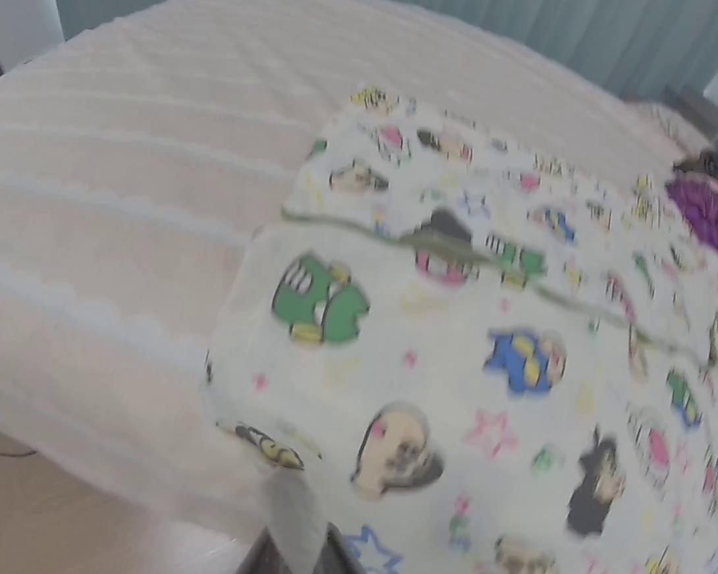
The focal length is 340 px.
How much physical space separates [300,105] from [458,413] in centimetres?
30.9

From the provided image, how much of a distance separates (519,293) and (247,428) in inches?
6.86

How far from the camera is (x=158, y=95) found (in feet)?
0.975

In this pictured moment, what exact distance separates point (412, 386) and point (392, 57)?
21.10 inches

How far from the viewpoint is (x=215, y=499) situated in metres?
0.150

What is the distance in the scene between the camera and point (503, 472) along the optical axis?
0.151 m

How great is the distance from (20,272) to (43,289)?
2.6 centimetres

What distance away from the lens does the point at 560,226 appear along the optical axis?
292 mm

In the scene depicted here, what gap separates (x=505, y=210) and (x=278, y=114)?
0.215 m

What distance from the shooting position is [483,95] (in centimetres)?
48.7

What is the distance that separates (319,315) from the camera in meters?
0.166

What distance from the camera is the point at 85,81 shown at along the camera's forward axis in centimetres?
31.1

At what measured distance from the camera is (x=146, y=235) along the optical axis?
17.9 cm

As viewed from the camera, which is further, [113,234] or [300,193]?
[300,193]

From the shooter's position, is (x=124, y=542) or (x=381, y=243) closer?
(x=381, y=243)

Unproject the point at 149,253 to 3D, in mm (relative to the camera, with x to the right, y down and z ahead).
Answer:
(-116, -22, 171)

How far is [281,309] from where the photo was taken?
0.164m

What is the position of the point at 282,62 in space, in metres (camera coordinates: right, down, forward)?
(-0.087, -0.292, 0.401)

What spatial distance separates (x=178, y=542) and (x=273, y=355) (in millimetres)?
473

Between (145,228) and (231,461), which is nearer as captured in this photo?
(231,461)

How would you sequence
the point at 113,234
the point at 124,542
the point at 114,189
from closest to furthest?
the point at 113,234 < the point at 114,189 < the point at 124,542

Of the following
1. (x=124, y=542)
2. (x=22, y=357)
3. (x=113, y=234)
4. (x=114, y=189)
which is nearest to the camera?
(x=22, y=357)

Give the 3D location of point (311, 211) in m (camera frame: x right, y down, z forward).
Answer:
(-0.029, -0.047, 0.211)
